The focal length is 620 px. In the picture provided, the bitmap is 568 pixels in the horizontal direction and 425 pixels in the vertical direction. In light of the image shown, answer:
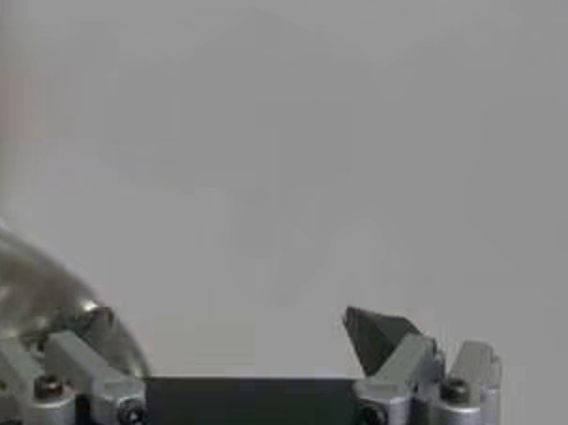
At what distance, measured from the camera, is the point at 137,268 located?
2.186ft

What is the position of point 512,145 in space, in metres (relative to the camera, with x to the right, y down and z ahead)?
(0.150, -0.046, 0.431)

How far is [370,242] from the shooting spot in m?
0.488

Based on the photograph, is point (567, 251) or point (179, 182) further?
point (179, 182)

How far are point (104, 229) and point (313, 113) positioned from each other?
31.8cm

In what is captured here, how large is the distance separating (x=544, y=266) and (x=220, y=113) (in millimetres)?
337

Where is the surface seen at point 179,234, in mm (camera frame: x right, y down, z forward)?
(-111, 23, 631)

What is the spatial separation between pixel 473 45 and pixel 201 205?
29.4 cm

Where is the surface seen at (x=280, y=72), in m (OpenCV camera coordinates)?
(-0.005, -0.132, 0.575)

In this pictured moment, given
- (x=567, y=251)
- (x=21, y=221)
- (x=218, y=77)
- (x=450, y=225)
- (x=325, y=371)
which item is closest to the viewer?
(x=567, y=251)

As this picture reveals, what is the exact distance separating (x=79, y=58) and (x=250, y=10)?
32.7cm

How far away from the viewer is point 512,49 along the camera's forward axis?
0.440 metres

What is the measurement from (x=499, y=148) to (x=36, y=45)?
74.9 cm

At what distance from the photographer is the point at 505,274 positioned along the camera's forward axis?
1.388 feet

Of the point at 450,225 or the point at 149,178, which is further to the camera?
the point at 149,178

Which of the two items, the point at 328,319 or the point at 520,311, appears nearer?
the point at 520,311

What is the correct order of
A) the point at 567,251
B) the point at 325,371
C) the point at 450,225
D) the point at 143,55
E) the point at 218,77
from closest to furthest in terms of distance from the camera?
the point at 567,251 < the point at 450,225 < the point at 325,371 < the point at 218,77 < the point at 143,55

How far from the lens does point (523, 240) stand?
1.372 feet

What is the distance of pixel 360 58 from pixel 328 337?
0.752 ft

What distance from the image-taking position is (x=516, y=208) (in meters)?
0.423

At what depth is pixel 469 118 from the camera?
452mm

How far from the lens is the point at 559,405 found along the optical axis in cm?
39.2

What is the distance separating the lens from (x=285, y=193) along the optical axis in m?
0.549
